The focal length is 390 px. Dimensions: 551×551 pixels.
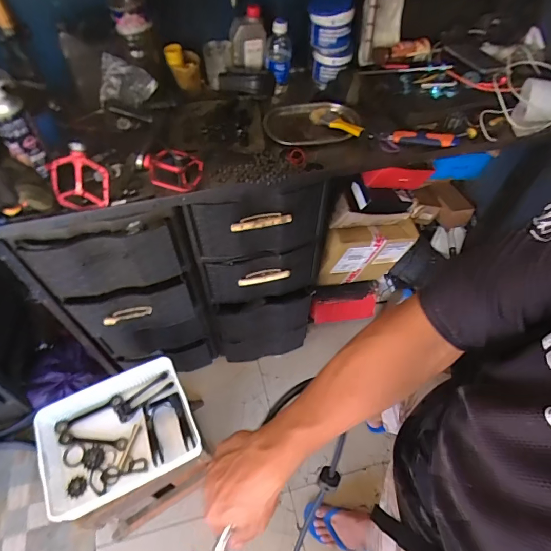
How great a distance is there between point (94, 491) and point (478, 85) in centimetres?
128.8

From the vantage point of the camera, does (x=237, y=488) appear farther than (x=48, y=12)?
No

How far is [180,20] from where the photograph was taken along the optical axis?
2.893 feet

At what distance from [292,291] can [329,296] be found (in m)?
0.247

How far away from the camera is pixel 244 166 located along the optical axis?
32.55 inches

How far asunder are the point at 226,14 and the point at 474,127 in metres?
0.630

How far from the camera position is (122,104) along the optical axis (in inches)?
34.67

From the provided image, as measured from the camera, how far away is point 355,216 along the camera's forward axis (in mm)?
1087

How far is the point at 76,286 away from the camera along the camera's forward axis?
0.900 meters

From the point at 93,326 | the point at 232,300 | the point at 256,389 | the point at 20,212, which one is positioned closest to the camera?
the point at 20,212

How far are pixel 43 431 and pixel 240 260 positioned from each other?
2.029 feet

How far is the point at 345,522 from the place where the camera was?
1.134m

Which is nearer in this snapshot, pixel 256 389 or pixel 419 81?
pixel 419 81

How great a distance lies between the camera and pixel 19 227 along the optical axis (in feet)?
2.394

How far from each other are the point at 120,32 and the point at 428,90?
27.26 inches

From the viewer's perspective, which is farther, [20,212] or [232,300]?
[232,300]

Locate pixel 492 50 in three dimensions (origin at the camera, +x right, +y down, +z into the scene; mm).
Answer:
(544, -565, 973)

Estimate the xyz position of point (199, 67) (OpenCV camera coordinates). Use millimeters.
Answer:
(-185, -506, 948)

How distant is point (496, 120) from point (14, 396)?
5.086 ft

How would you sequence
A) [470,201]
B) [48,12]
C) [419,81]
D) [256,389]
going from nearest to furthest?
[48,12] < [419,81] < [470,201] < [256,389]

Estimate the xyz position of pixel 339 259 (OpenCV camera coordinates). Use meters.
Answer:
(0.199, -0.050, 1.202)

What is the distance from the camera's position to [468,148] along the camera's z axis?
878mm

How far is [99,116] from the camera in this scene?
893 mm
